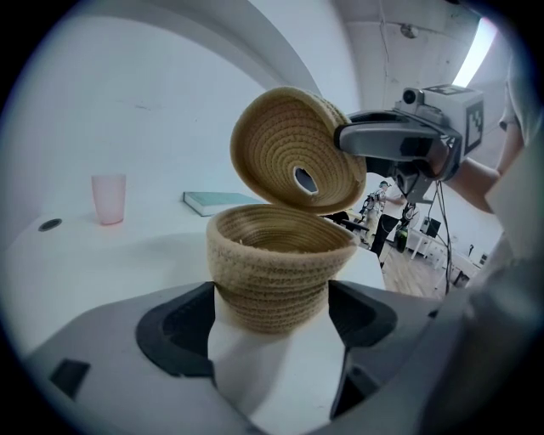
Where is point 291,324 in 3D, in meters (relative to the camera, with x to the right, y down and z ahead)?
(0.016, 0.100, 0.099)

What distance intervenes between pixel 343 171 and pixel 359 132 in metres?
0.050

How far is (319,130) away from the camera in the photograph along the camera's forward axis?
11.9 centimetres

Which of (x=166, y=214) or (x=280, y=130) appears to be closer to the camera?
(x=280, y=130)

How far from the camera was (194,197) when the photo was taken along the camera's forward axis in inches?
14.66

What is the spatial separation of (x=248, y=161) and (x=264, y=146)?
0.029 metres

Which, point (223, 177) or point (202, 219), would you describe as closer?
point (202, 219)

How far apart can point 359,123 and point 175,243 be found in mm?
318

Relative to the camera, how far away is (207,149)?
0.415 metres

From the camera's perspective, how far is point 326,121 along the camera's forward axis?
0.343ft

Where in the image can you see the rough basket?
[276, 254]

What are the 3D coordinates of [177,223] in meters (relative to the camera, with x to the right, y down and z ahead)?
(-0.230, 0.012, 0.263)

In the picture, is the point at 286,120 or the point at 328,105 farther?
the point at 286,120

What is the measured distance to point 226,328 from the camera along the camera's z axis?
9.9 centimetres

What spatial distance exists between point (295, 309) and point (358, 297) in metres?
0.073

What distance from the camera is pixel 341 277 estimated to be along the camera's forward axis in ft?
0.727

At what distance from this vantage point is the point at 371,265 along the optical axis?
29.0cm

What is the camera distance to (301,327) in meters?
0.116
